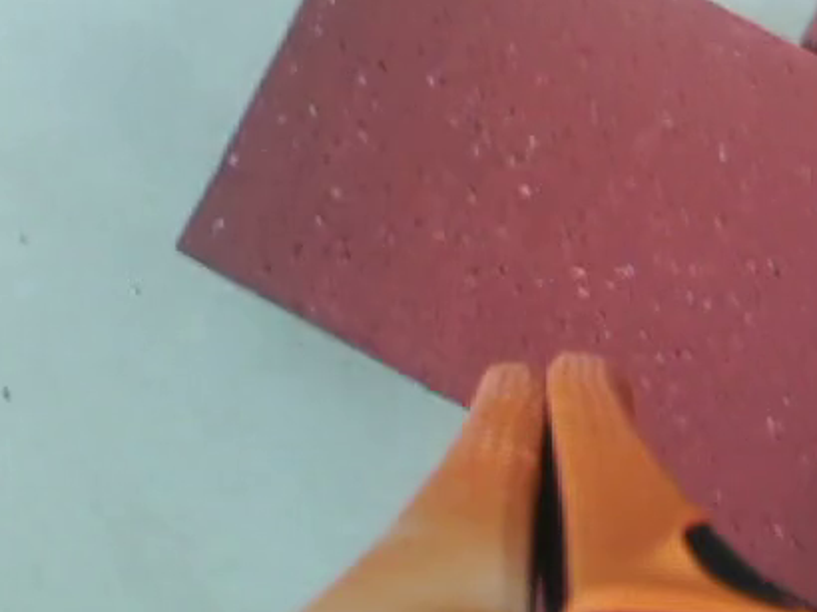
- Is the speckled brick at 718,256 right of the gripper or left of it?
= right
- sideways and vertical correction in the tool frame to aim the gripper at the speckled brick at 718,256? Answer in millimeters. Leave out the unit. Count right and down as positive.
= (41, 30)
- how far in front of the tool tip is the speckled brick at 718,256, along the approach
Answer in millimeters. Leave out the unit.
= 114
